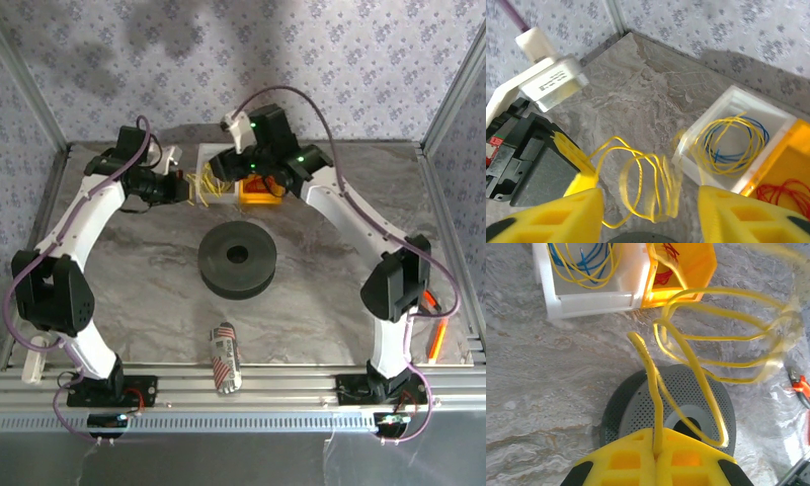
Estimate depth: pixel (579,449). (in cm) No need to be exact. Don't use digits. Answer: twenty-six centimetres
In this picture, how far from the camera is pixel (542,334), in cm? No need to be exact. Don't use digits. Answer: twenty-five centimetres
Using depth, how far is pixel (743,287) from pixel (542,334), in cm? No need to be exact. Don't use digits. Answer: forty-three centimetres
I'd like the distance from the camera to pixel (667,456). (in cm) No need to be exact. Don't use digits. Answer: seven centimetres
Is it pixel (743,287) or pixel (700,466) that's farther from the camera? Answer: pixel (743,287)
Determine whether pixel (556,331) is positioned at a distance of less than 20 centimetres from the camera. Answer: no
